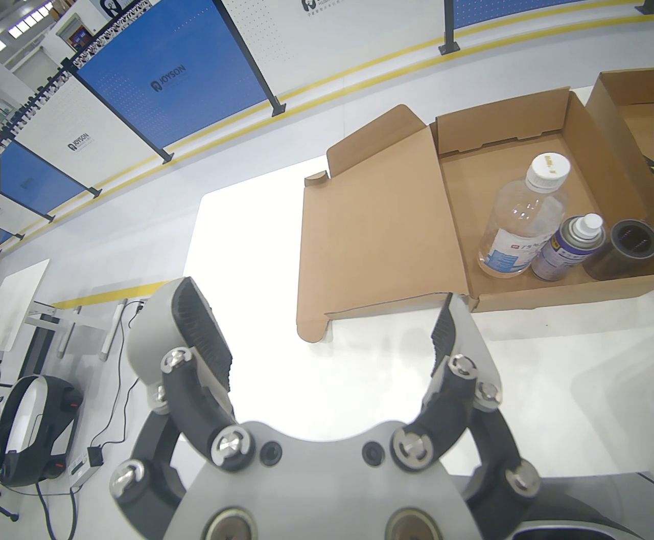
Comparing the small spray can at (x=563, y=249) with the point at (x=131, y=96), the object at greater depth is the point at (x=131, y=96).
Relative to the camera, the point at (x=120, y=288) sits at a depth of 206 cm.
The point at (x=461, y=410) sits 7 cm from the camera.
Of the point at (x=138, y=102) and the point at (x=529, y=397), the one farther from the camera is the point at (x=138, y=102).
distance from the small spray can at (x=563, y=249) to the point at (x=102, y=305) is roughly 288 cm
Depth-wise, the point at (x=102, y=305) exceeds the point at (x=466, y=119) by 168 cm.
